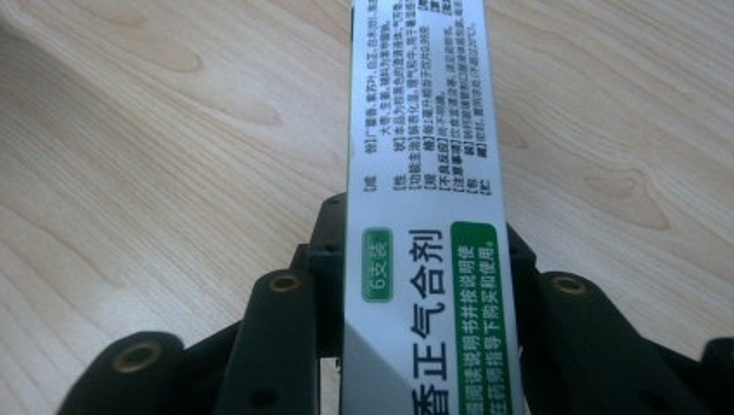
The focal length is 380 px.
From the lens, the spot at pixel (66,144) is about 6.6 in away.
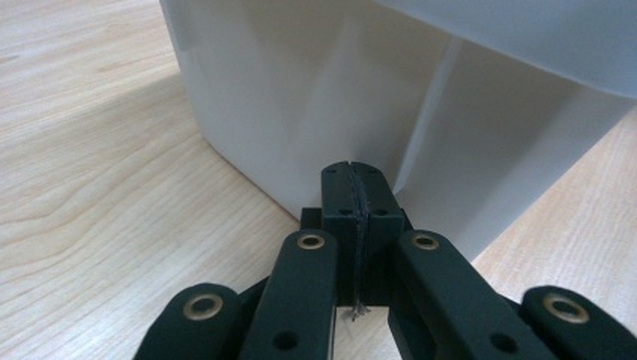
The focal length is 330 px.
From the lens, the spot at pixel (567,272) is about 6.2 in away.
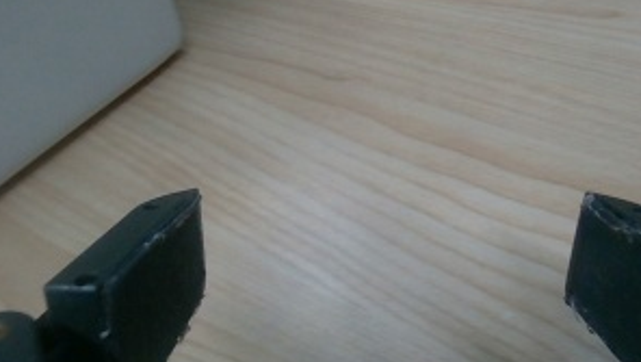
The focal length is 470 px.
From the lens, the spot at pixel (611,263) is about 3.1 in away.
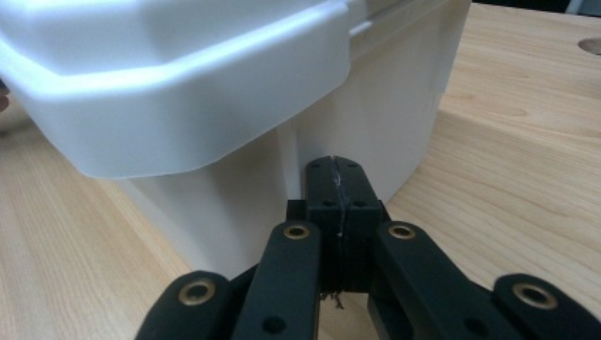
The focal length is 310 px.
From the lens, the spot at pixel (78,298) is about 6.5 in away.
